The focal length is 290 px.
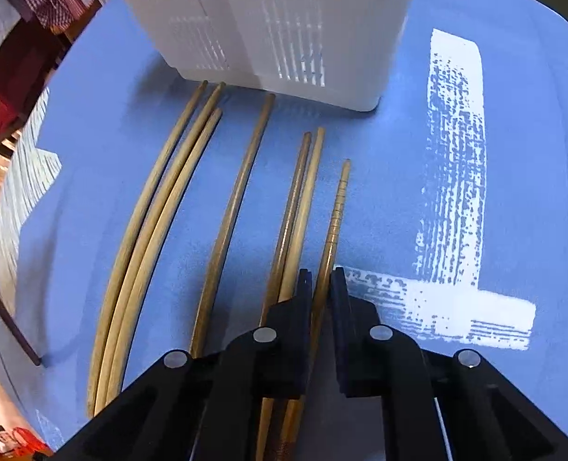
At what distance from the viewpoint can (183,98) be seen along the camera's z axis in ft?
0.535

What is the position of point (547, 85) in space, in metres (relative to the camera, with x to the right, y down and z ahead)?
(0.200, -0.110, 0.126)

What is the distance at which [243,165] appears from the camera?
145mm

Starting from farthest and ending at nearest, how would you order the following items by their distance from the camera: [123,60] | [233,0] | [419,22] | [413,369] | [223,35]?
[123,60]
[419,22]
[223,35]
[233,0]
[413,369]

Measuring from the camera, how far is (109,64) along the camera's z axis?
19.0 centimetres

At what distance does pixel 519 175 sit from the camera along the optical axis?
0.122m

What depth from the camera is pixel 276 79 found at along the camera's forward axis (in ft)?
0.445

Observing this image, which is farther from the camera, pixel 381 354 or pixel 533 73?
pixel 533 73

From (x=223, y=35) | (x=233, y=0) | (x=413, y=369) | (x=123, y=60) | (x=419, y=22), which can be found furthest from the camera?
(x=123, y=60)

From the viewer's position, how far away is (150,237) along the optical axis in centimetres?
14.6

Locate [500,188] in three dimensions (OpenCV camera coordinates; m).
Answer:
(0.118, -0.021, 0.123)

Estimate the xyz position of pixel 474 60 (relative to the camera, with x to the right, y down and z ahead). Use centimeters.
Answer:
(12.9, -11.7, 13.9)

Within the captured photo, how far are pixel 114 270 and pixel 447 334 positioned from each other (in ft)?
0.594

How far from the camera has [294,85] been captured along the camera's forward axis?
0.137 metres

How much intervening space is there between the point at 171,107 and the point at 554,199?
251 mm

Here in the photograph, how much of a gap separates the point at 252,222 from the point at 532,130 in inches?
7.34

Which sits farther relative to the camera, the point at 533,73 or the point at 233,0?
the point at 533,73

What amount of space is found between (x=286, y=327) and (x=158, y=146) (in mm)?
133

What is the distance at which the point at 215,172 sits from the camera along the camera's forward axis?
149 millimetres

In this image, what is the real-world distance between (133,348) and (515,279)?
214mm

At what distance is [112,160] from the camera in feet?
0.537

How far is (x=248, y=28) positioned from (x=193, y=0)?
0.029 m
